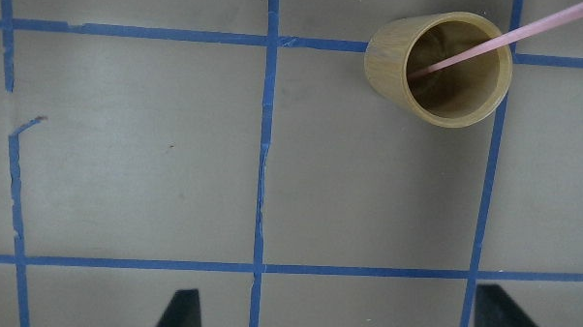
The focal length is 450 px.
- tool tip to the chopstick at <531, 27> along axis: 14 centimeters
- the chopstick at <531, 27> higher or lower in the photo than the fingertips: higher
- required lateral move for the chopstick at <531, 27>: right
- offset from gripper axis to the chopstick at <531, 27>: 13 centimeters right, 11 centimeters up
